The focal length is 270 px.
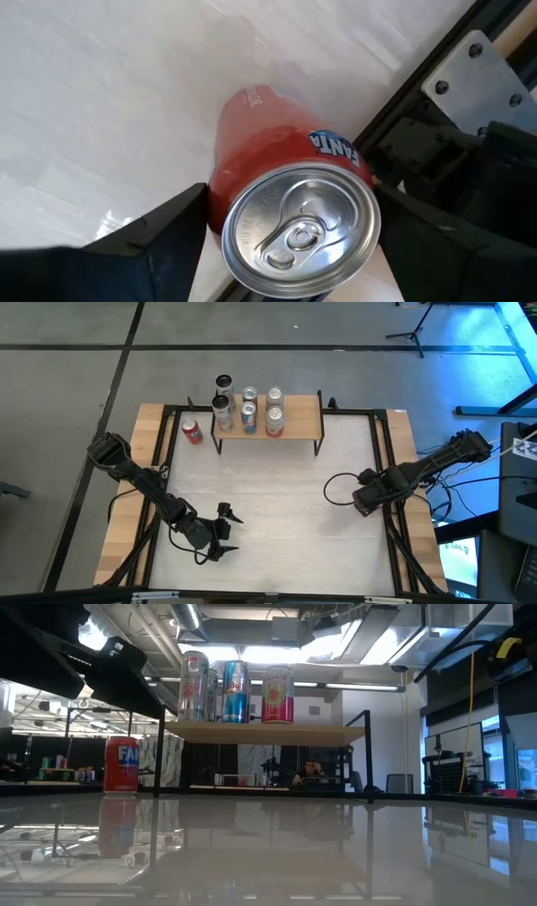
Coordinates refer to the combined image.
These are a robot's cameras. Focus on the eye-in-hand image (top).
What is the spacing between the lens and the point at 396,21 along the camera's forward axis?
0.19m

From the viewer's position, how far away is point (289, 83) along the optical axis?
194 millimetres

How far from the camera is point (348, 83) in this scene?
0.20 metres

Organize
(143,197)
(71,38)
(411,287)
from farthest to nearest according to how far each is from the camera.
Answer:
(143,197), (71,38), (411,287)

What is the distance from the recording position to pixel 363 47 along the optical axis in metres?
0.19

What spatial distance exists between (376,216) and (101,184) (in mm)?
200

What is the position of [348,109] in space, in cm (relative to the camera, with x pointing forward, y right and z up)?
(20.5, 6.1, 3.1)

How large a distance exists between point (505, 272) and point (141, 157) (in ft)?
0.68

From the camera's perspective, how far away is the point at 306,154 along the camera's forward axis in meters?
0.08

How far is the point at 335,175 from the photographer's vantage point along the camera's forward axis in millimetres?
83

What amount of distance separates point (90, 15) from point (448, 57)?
0.771 ft

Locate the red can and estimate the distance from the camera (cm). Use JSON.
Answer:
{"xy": [289, 219], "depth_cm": 8.8}

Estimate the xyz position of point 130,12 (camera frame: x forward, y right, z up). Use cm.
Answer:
(16.9, -8.6, 8.7)

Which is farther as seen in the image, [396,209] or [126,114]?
[126,114]

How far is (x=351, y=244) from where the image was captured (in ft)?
0.31

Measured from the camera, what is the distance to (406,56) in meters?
0.20

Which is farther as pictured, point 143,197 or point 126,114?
point 143,197
